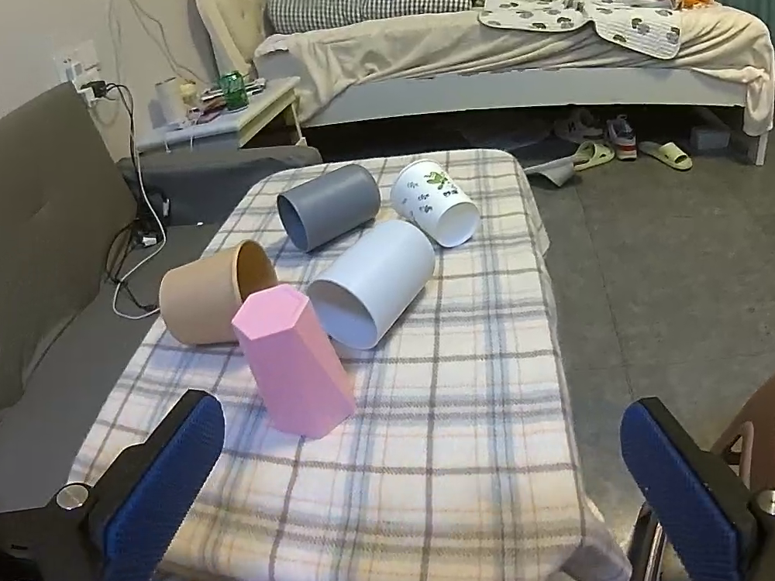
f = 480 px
Input: Versus the pink hexagonal cup seen at [297, 369], is the white printed cup seen at [426, 197] further right or further left in the image?
(a) left (b) right
Output: b
Input: If the fingers spread to 3.6 cm, is the dark grey cup seen at [332, 204] too wide for them?
(a) Yes (b) No
Output: a
Input: Given the pink hexagonal cup seen at [297, 369], is the white printed cup seen at [426, 197] down or up from it in the picture?
(a) up (b) down
Output: a
